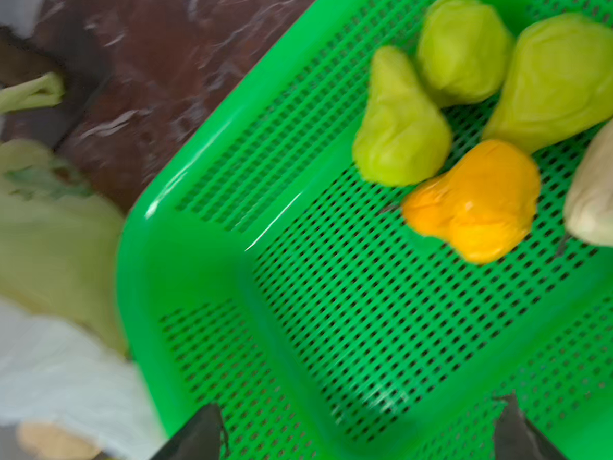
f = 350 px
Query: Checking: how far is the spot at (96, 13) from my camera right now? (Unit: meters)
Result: 0.502
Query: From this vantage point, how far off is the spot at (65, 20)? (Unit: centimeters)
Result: 52.8
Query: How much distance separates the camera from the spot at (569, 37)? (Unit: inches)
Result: 6.8
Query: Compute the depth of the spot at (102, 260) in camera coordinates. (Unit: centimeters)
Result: 32.4
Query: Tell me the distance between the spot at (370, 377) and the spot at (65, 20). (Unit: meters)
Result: 0.593
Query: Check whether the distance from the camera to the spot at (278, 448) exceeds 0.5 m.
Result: no
